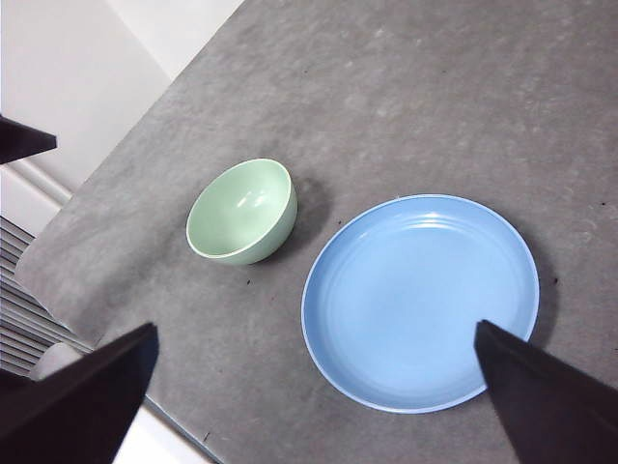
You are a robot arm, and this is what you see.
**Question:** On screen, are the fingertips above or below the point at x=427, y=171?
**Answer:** Below

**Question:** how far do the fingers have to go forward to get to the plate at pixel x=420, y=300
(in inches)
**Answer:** 9.0in

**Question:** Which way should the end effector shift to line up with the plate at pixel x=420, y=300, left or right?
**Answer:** Right

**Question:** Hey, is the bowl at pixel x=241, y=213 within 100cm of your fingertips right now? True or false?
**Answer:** True

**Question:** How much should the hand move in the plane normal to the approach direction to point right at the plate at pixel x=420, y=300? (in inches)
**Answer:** Right by 3.6in, then down by 4.8in

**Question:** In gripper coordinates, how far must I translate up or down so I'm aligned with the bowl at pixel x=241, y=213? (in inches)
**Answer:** Down by 4.2in

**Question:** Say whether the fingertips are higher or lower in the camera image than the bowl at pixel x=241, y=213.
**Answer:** Lower

